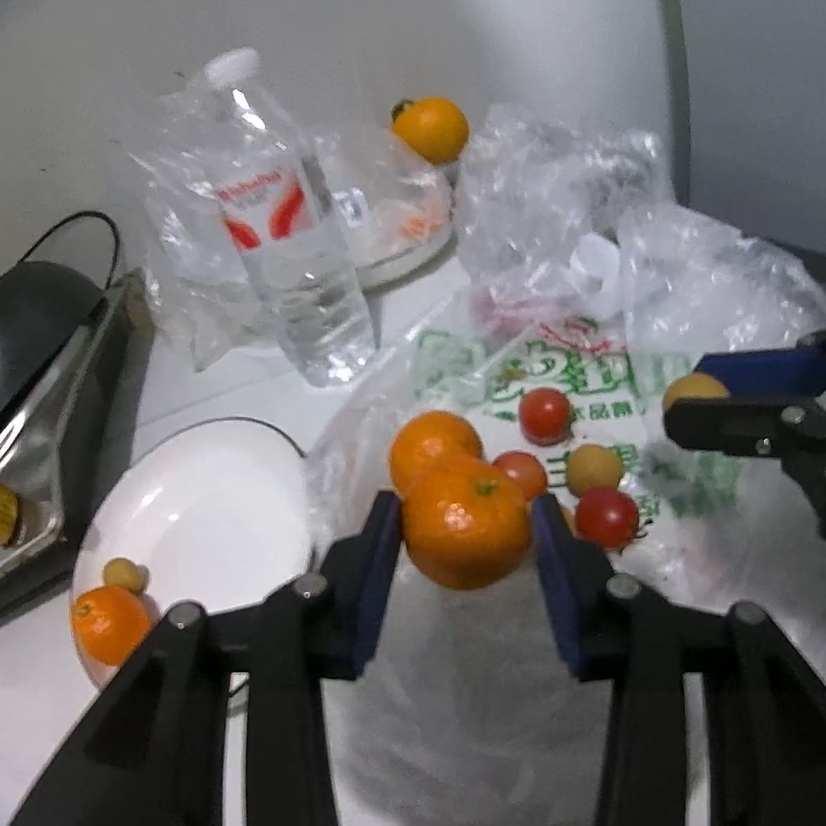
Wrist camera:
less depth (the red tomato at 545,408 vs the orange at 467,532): orange
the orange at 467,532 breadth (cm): 4
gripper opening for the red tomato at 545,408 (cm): 3
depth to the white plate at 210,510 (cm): 22
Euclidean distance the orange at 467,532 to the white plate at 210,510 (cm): 19
